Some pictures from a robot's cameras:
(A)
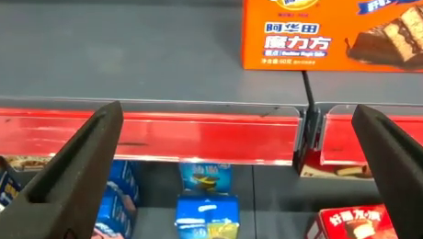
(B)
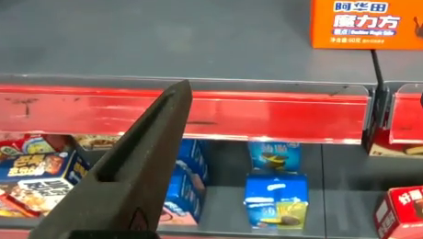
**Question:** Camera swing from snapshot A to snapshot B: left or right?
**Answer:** left

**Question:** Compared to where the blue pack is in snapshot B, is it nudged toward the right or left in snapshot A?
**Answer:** left

